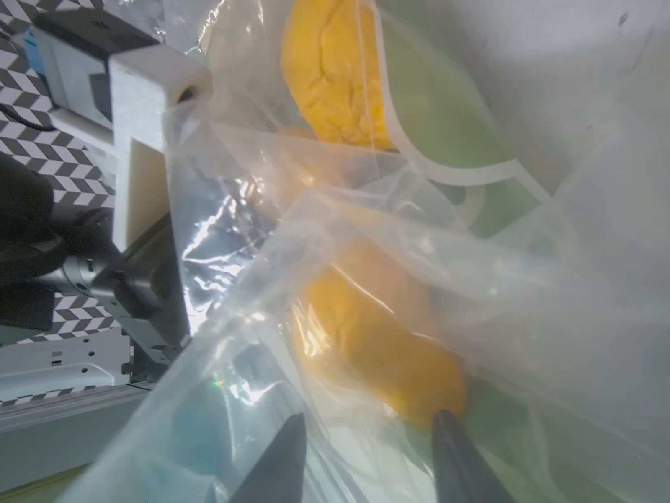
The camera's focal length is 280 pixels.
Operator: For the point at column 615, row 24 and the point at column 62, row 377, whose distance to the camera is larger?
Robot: Looks like the point at column 62, row 377.
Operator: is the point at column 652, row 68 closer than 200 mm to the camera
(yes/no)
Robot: Yes
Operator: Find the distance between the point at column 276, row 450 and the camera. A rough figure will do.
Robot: It's about 74 mm away.
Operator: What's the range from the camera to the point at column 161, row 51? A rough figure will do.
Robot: Its depth is about 112 mm.
